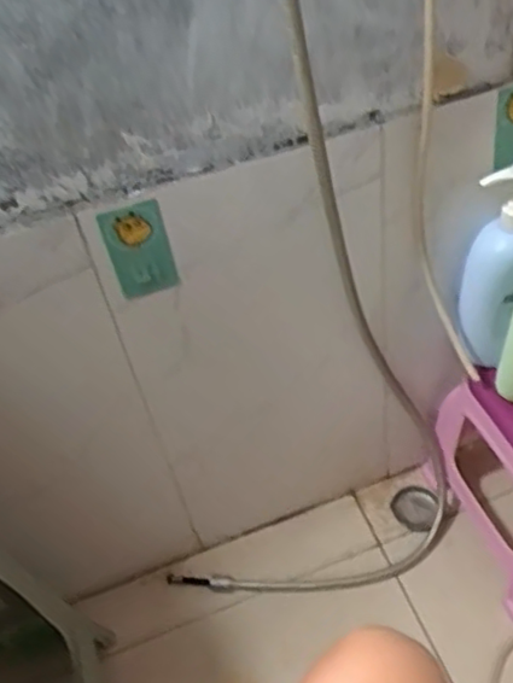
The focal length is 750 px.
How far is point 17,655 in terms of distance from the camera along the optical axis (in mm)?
1021

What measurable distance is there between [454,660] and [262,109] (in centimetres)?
73.8

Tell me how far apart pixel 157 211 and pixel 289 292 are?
0.638 feet

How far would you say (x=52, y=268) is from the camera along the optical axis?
2.379ft

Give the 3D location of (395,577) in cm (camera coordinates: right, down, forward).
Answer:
(19.9, 33.9, 106.1)

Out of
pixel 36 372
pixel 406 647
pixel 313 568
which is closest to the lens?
pixel 406 647

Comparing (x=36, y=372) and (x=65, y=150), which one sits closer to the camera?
(x=65, y=150)

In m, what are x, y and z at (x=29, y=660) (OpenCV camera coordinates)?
(-0.303, 0.428, 1.018)

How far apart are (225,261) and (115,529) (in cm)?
43.1

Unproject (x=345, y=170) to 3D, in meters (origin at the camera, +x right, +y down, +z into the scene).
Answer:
(0.088, -0.168, 0.740)

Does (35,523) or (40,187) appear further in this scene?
(35,523)

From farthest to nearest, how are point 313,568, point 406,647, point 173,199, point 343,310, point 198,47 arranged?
point 313,568 → point 343,310 → point 173,199 → point 198,47 → point 406,647

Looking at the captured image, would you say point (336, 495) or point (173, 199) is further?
point (336, 495)

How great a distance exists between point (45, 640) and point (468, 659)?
1.886 feet

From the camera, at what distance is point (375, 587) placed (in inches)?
41.56

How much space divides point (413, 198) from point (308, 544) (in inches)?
22.12

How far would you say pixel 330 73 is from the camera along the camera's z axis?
0.70m

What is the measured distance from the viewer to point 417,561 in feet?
3.53

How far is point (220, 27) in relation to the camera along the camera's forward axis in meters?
0.64

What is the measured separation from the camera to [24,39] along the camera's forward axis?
60.3 cm

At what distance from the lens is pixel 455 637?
0.99 m

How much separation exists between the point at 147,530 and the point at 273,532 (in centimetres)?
20.4

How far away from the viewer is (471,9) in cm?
70.6
